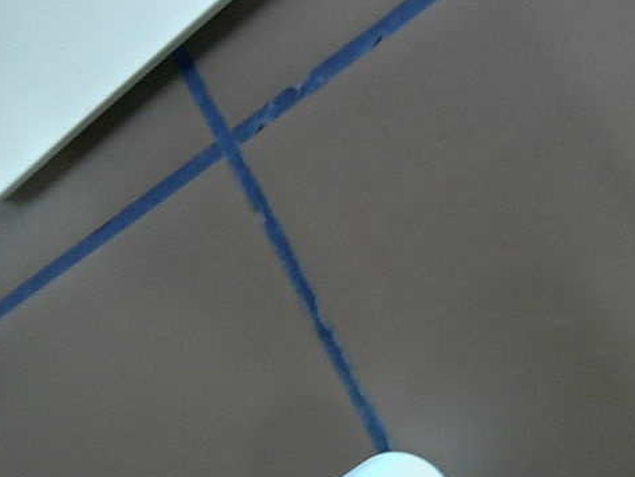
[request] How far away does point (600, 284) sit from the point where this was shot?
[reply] 27.2 cm
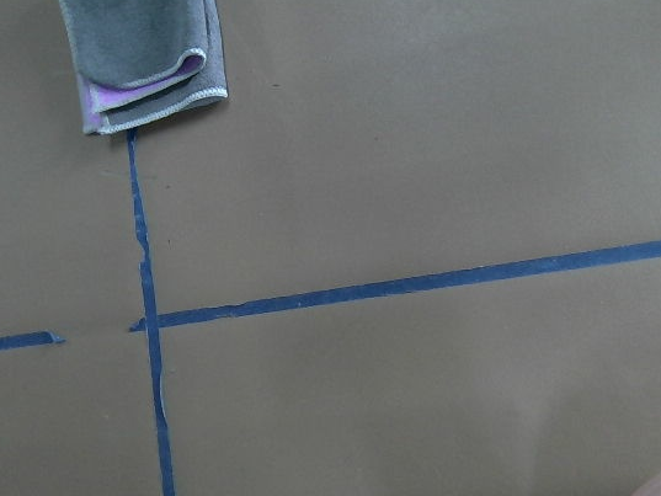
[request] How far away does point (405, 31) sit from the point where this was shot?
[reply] 39.3 cm
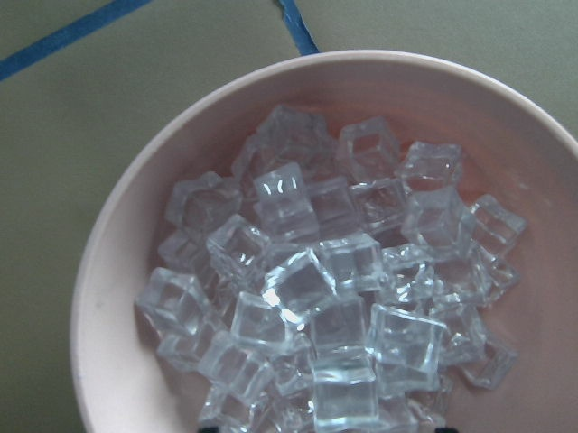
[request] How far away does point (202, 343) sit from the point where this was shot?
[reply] 18.5 cm
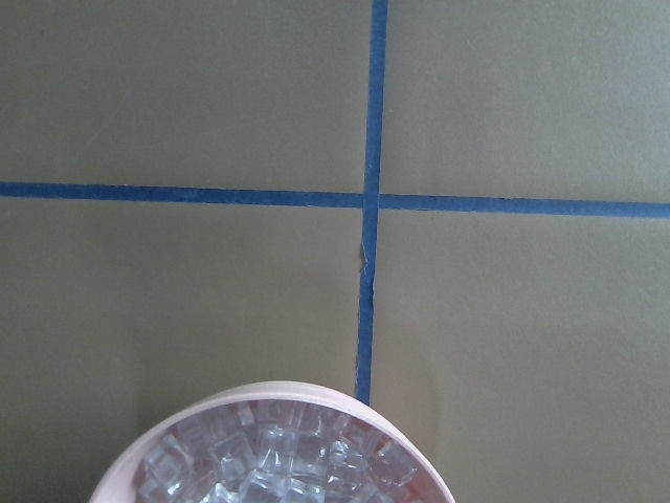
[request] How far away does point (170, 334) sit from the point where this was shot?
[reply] 33.0 cm
